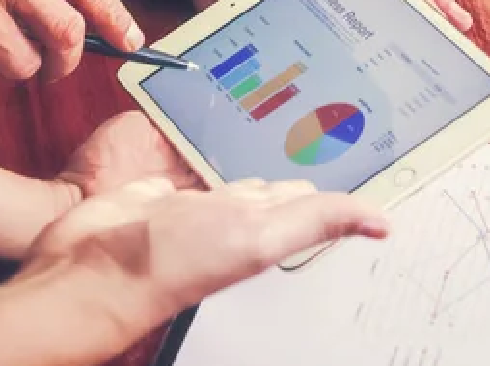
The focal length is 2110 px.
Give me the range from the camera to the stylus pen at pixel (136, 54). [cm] Somewhere near 104 centimeters.
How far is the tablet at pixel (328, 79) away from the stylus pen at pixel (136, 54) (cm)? Roughly 10 centimeters.
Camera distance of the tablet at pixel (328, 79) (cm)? Maybe 101 centimeters.
